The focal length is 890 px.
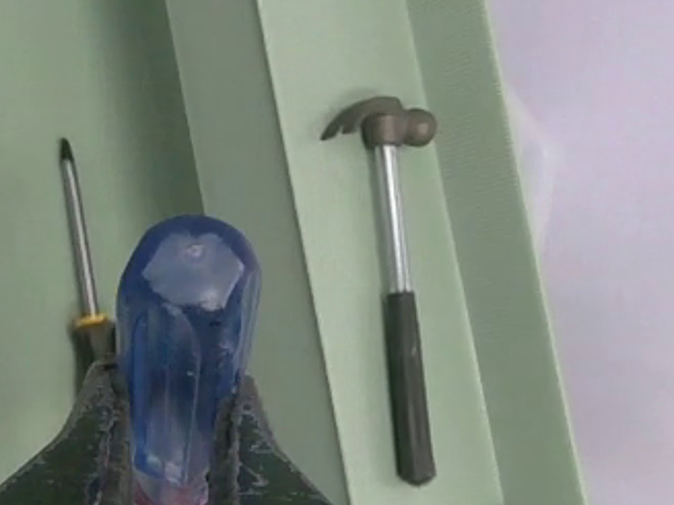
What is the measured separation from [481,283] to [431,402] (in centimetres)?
6.5

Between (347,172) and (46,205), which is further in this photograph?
(347,172)

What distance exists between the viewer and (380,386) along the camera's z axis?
0.374 meters

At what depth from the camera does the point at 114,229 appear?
35.3 cm

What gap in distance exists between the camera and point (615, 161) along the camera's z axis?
30.35 inches

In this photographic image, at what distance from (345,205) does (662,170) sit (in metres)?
0.453

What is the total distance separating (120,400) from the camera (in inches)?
4.94

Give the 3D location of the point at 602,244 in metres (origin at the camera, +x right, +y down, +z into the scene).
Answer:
(0.221, -0.006, 0.786)

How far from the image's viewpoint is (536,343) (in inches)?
16.49

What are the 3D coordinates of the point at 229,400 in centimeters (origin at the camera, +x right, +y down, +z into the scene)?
(-1.6, 2.1, 12.6)

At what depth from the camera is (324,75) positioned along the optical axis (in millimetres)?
382

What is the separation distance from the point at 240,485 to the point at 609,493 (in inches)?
30.89

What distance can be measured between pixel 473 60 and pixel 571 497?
0.675ft

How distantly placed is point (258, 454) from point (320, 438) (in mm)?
187

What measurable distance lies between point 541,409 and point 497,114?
0.137 metres

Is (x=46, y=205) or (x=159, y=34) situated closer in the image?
(x=46, y=205)

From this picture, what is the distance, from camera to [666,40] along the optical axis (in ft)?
2.407

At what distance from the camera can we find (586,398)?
2.667 feet

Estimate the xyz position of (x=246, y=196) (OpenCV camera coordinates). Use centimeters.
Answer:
(-3.1, -1.9, 29.9)

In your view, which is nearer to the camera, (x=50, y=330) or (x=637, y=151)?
(x=50, y=330)

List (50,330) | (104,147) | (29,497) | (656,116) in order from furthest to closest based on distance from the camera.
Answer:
(656,116)
(104,147)
(50,330)
(29,497)

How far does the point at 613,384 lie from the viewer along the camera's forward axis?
0.797 metres

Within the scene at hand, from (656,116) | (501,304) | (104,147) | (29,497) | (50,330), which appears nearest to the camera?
(29,497)
